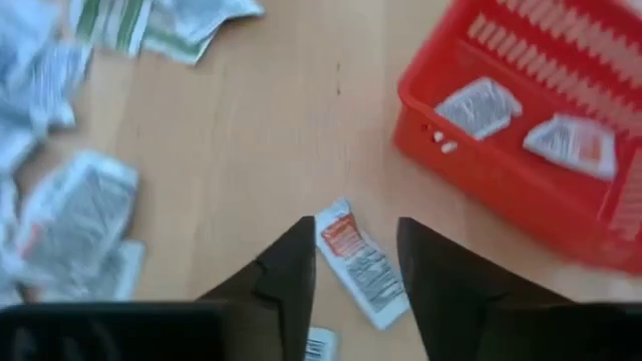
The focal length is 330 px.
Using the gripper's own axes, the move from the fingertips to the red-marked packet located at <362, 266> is 0.4 inches to the right, 1.7 inches down and 1.8 inches forward.
